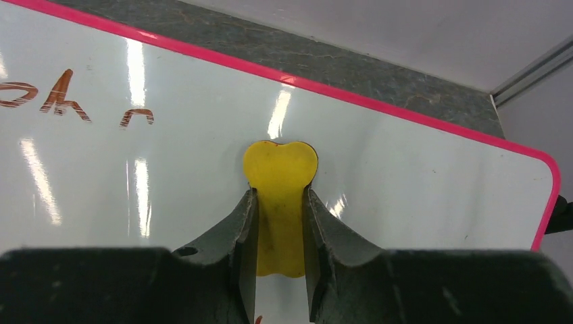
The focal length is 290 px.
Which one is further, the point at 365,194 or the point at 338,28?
the point at 338,28

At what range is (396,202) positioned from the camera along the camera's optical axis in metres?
0.161

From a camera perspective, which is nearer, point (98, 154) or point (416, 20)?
point (98, 154)

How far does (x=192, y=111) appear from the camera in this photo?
14.9 centimetres

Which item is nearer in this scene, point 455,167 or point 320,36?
point 455,167

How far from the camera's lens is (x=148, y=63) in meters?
0.139

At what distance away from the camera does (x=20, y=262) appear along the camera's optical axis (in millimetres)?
33

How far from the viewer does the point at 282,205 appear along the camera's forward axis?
0.146 meters

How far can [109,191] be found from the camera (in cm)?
14.4

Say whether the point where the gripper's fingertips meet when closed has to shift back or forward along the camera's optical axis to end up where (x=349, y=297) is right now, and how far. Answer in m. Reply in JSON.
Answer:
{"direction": "back", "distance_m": 0.098}

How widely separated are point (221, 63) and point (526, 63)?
1.997 feet

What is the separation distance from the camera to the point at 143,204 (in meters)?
0.149

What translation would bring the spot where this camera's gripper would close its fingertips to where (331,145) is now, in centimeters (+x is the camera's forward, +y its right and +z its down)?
(0.4, 2.6, -2.6)

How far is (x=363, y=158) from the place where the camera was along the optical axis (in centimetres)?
15.5

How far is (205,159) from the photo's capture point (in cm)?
15.3

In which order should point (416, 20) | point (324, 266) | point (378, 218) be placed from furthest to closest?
1. point (416, 20)
2. point (378, 218)
3. point (324, 266)

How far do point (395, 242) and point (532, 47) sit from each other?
53.8 cm

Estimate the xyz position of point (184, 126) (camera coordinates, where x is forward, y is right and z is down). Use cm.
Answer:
(14.9, -5.1, -1.9)

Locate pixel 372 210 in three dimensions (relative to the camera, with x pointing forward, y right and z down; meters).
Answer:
(0.158, 0.047, 0.026)

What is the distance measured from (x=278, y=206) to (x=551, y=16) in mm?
558

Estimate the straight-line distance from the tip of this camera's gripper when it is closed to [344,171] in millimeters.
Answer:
36

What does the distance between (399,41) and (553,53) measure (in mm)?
254

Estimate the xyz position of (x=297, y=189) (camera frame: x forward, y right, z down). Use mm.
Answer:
(145, 6, 13)

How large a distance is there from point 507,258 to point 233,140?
13.2cm

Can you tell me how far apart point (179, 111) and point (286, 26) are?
0.393m

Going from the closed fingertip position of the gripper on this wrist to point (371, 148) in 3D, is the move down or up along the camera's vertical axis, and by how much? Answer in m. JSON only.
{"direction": "up", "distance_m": 0.024}

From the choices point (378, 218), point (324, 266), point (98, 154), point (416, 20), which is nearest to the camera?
point (324, 266)
